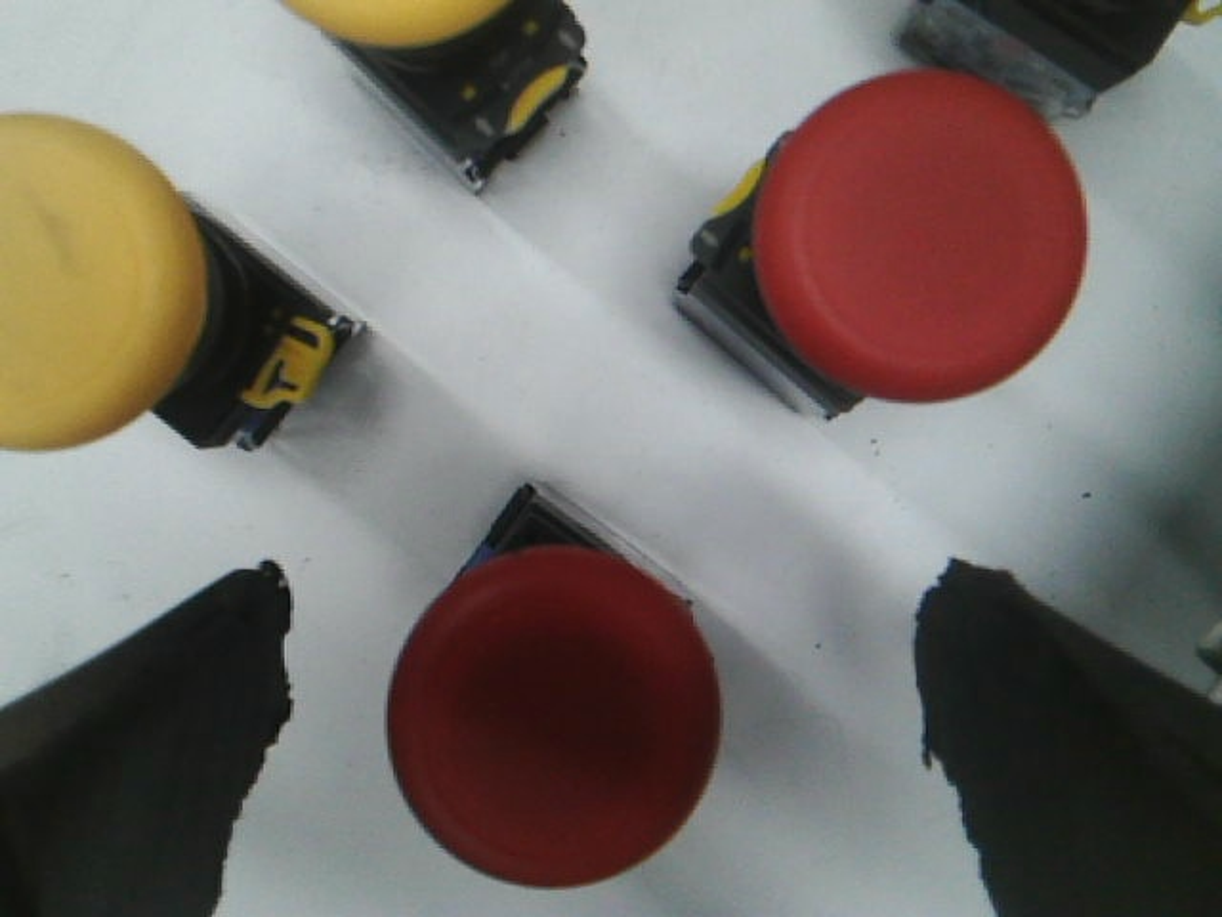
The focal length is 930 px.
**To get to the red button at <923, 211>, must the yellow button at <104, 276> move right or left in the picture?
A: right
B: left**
A

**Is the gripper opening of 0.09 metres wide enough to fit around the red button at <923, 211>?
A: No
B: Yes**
B

